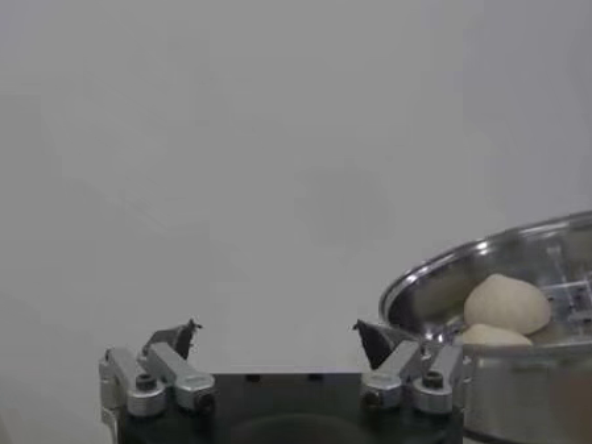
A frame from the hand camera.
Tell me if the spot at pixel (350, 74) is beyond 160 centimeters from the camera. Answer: No
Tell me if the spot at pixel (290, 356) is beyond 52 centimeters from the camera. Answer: Yes
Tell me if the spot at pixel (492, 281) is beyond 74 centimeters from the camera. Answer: No
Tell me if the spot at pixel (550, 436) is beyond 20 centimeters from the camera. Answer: Yes
